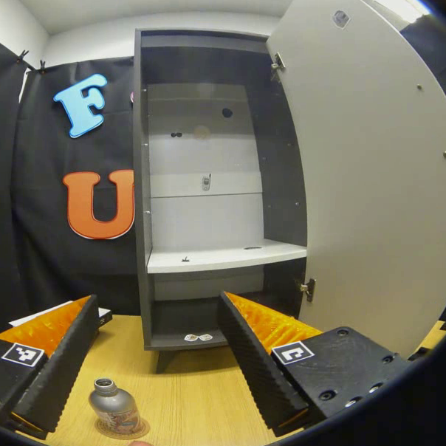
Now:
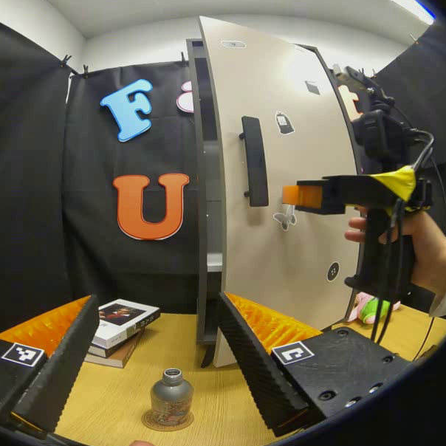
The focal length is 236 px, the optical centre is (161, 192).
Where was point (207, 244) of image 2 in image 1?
[145, 244]
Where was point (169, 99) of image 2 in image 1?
[123, 94]
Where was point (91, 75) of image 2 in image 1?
[47, 71]
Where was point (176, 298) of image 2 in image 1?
[130, 299]
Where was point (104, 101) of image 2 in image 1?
[57, 96]
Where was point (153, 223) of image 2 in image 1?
[104, 222]
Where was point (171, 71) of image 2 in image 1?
[128, 66]
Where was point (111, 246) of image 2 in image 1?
[62, 246]
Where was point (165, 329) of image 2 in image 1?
[120, 332]
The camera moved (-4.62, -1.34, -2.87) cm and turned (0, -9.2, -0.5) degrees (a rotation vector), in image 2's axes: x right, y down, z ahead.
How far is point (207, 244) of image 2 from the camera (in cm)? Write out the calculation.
Same point in image 1: (145, 244)
Lens distortion: too large to triangulate
Depth by eye ≈ 45.2 cm
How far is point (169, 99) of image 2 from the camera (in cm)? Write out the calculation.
Same point in image 1: (123, 94)
Lens distortion: too large to triangulate
Depth by eye ≈ 103.1 cm
